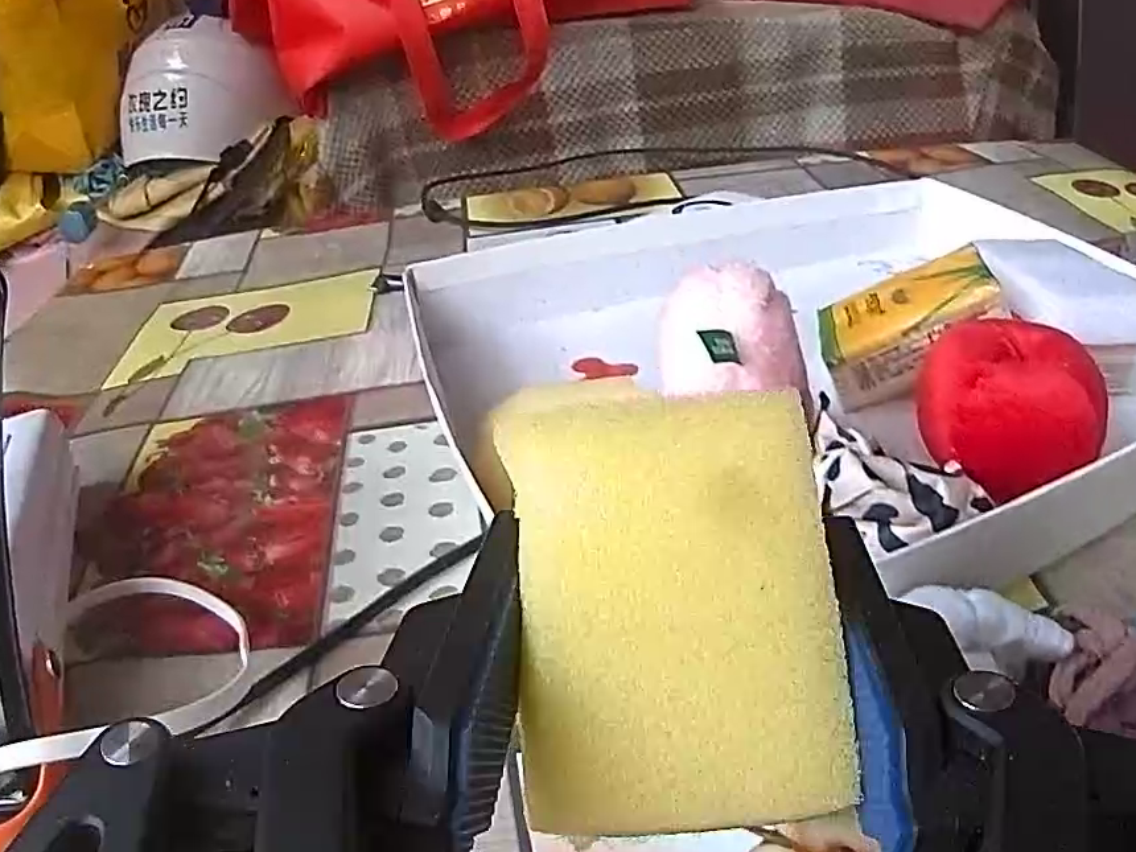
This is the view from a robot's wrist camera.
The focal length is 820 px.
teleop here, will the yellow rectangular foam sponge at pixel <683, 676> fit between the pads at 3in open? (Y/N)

Y

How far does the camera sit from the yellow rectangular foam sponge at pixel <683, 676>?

0.086m, roughly.

